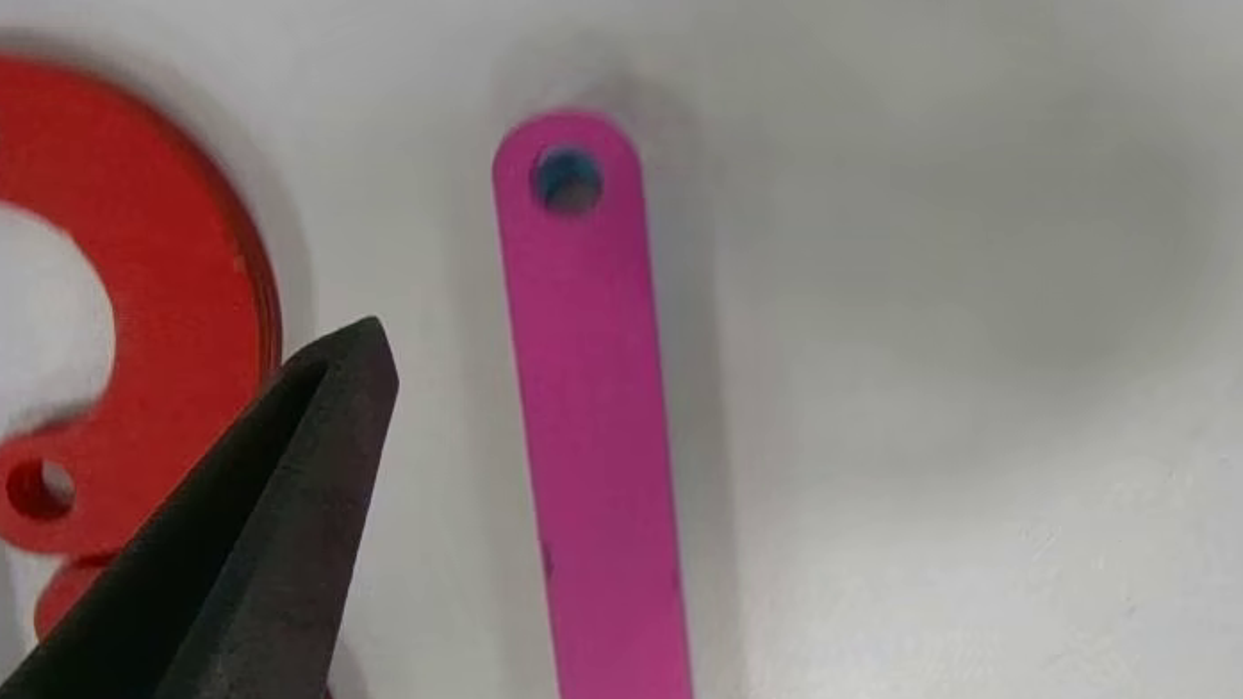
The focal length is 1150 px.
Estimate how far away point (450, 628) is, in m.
0.18
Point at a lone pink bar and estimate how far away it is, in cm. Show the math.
Pixel: (605, 518)
Edges: (538, 534), (676, 519)
Span in the image = √((676 − 538)² + (534 − 519)²) = 139 px
Physical span ≈ 2.0 cm
Distance = focal length × physical span / span in the image = 1150 × 2.0 / 139 = 16.5 cm
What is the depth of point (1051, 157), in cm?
16.2
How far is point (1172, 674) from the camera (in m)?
0.18
